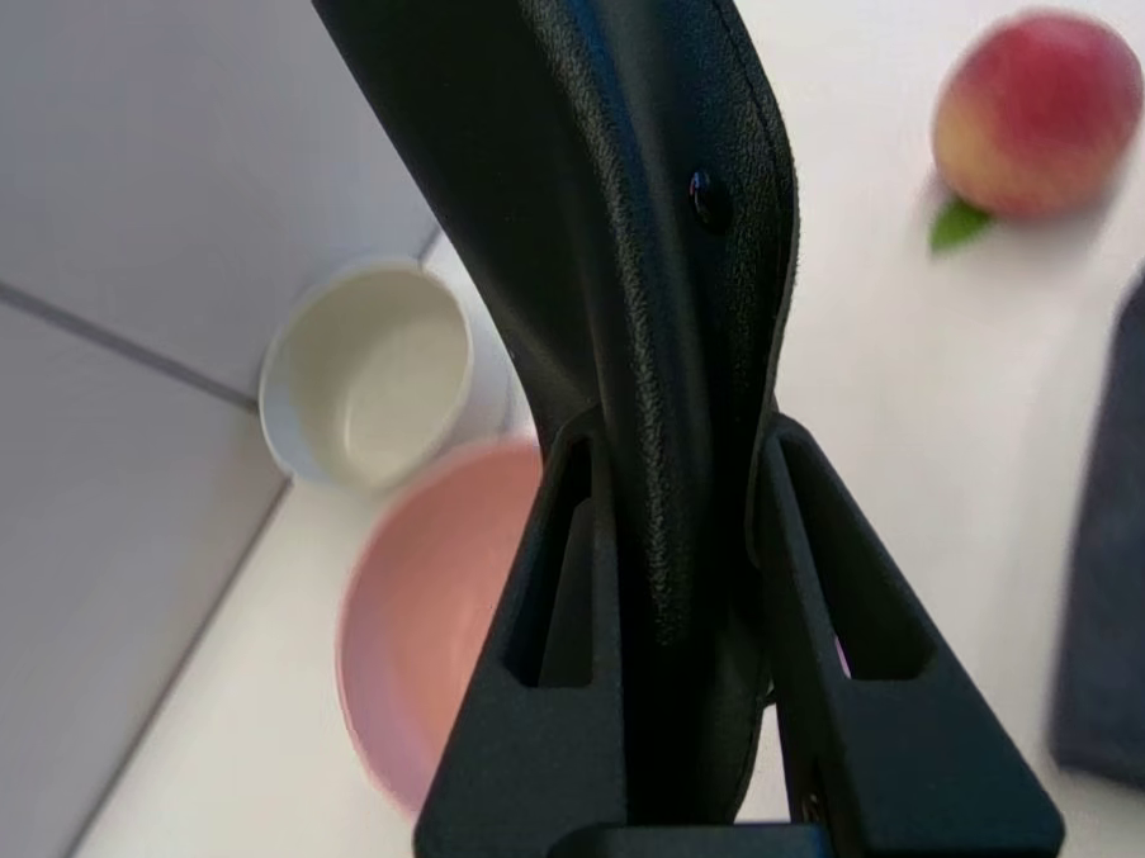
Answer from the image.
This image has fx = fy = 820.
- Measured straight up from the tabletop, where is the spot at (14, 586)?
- Its height is 4.4 inches.
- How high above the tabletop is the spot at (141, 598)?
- It's 1.9 inches up.
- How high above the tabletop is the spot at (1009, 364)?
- It's 0.0 inches up.
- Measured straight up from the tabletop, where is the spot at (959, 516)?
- Its height is 0.0 inches.
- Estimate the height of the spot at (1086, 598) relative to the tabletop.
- It's 0.8 inches up.
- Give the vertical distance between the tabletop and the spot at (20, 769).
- Its height is 2.3 inches.
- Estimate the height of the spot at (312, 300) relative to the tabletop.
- It's 2.2 inches up.
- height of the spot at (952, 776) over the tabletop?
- Its height is 10.8 inches.
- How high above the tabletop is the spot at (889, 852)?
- It's 11.1 inches up.
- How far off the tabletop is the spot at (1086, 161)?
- Its height is 1.9 inches.
